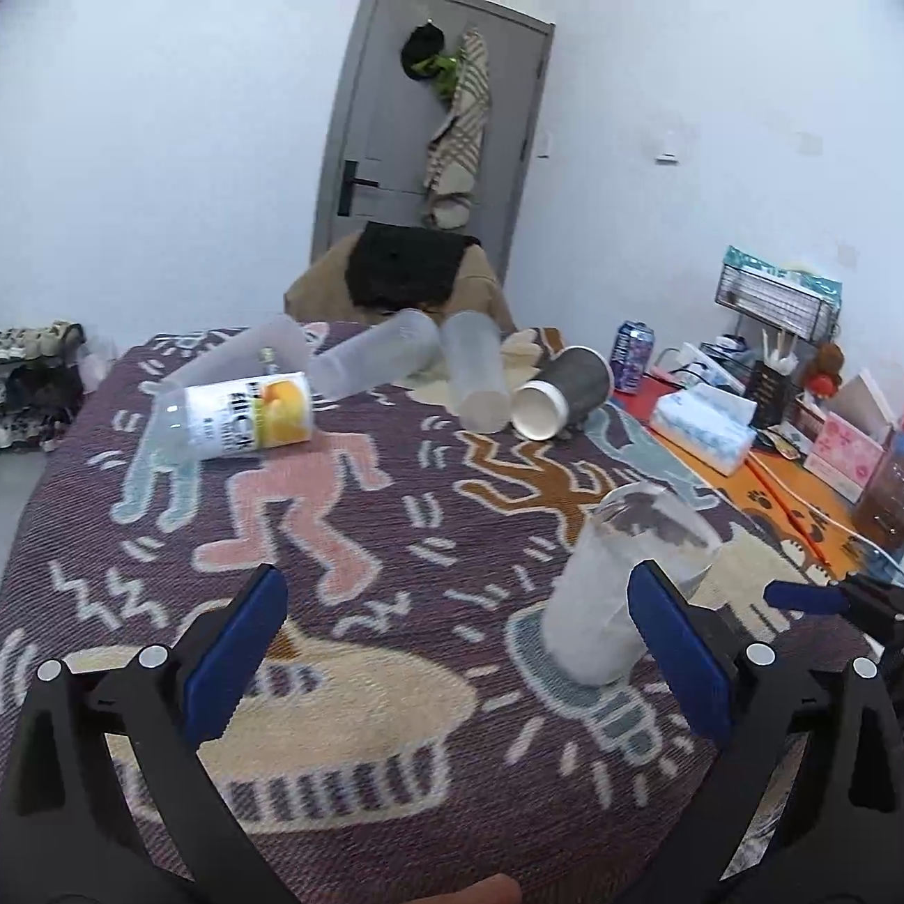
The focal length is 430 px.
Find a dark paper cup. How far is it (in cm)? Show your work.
Pixel: (573, 385)
Opposite edges: (540, 370), (583, 420)
Size in pixels = sqrt((583 - 540)^2 + (420 - 370)^2) = 66 px
Actual size ≈ 7.3 cm
Depth = focal length * actual size / size in pixels = 430 * 7.3 / 66 = 47.6 cm
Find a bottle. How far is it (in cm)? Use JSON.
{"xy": [244, 417], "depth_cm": 31.5}
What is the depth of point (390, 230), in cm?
104.0
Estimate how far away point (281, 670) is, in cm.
19.0
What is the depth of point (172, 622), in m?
0.193
